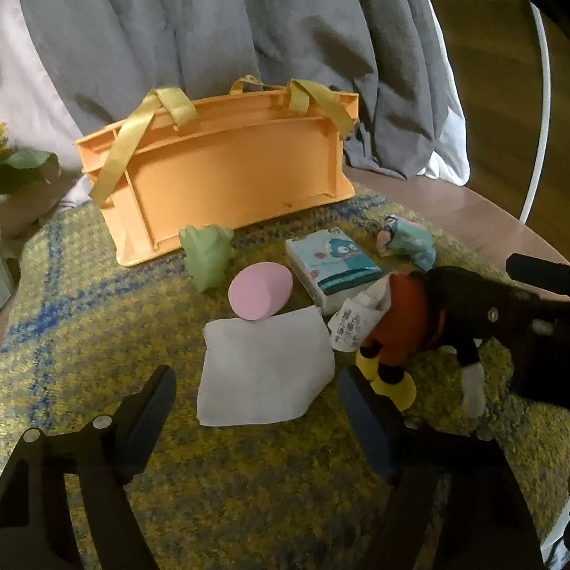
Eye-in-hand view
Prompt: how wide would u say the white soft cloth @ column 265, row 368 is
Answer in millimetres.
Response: 79 millimetres

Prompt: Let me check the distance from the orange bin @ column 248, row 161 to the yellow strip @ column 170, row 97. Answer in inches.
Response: 3.9 inches

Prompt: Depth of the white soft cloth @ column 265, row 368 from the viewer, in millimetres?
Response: 153 millimetres

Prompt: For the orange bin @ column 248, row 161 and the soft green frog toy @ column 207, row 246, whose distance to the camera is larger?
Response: the orange bin

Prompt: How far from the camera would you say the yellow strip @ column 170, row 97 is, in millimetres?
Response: 161 millimetres

